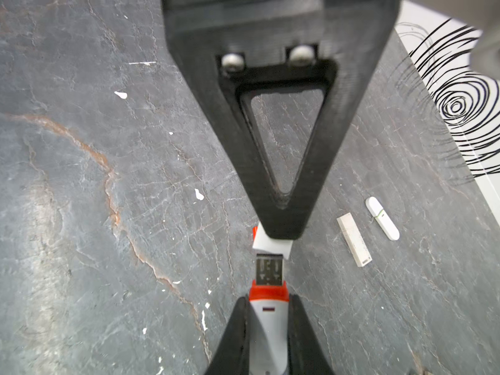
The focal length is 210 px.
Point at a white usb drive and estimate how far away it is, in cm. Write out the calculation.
Position in the image: (377, 210)
Edges: (368, 198), (397, 239)
Apparent size = √((397 − 368)² + (239 − 198)²) = 50 px
Actual size ≈ 6.1 cm
Distance = focal length × actual size / apparent size = 210 × 6.1 / 50 = 25.6 cm
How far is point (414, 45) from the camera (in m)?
0.503
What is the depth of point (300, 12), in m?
0.055
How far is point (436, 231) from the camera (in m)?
0.314
